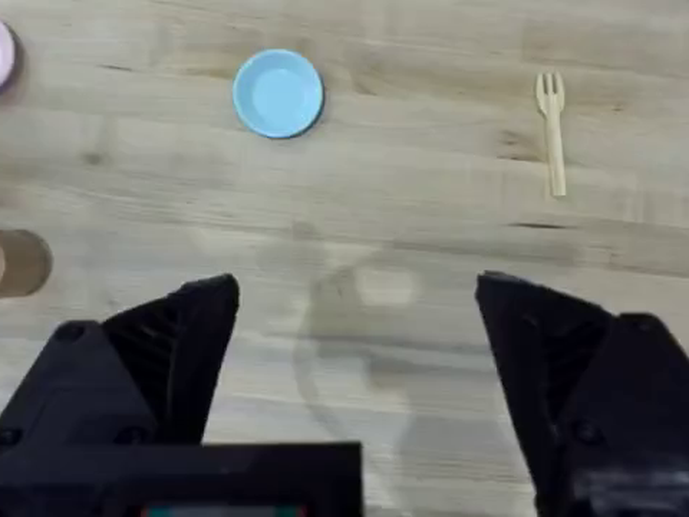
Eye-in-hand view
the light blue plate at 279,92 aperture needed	8.0 centimetres
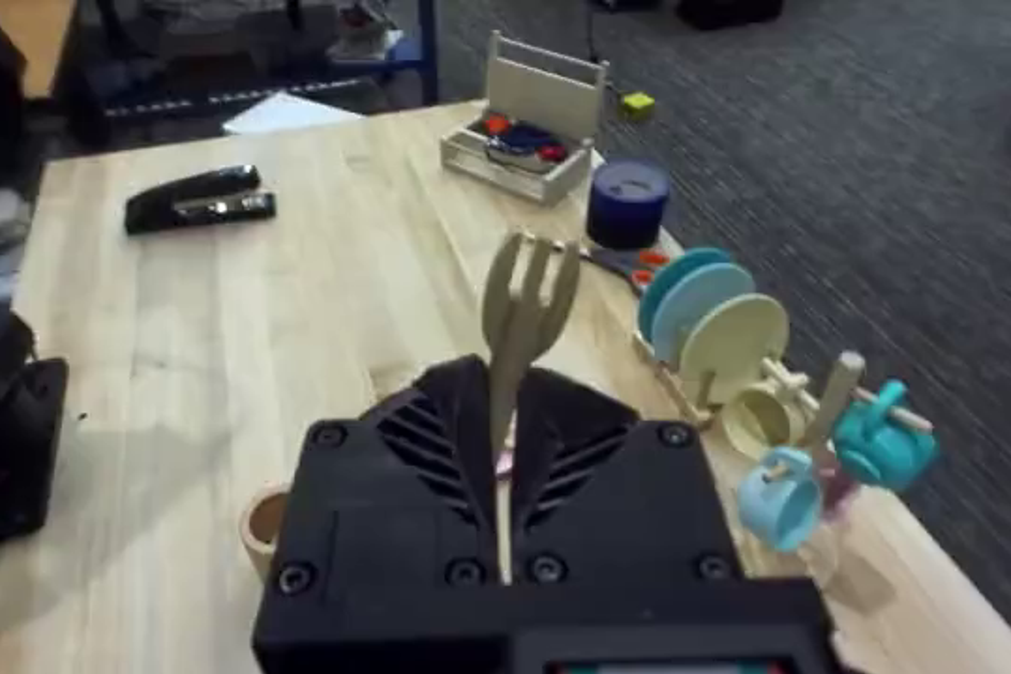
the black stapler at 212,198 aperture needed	5.8 centimetres
